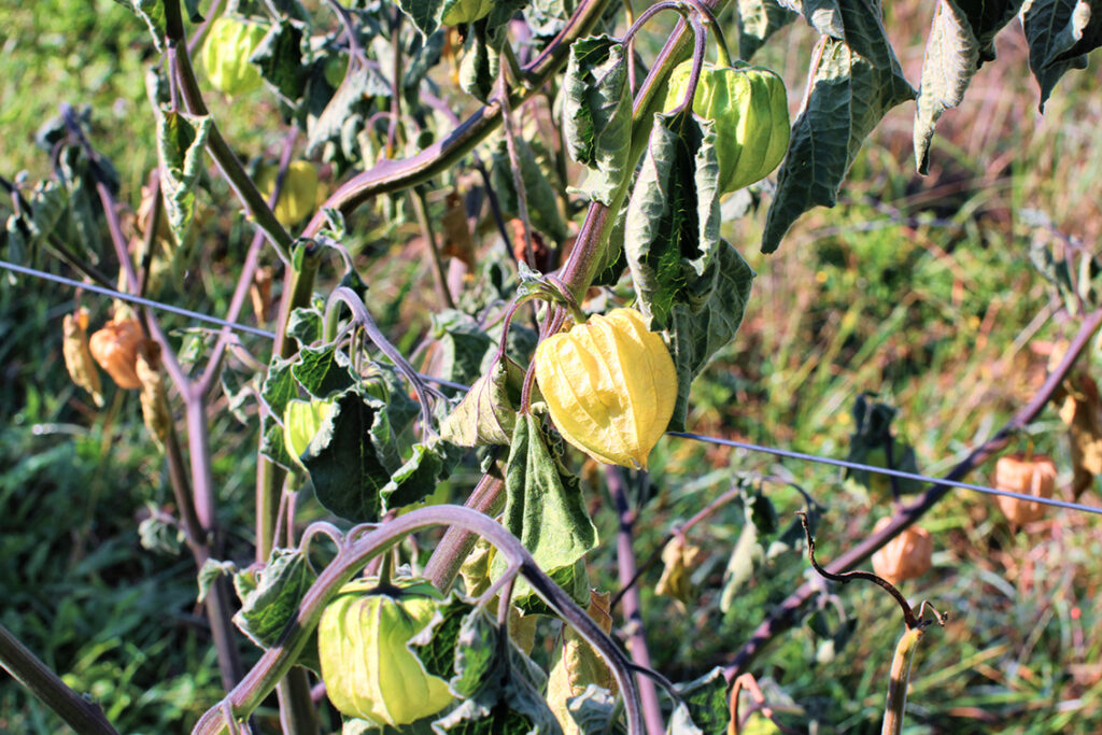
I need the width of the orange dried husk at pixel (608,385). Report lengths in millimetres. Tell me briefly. The orange dried husk at pixel (608,385) measures 35 mm across.
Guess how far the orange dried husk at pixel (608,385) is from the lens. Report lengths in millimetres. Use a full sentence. Relative to the camera, the orange dried husk at pixel (608,385) sits at a depth of 406 mm.
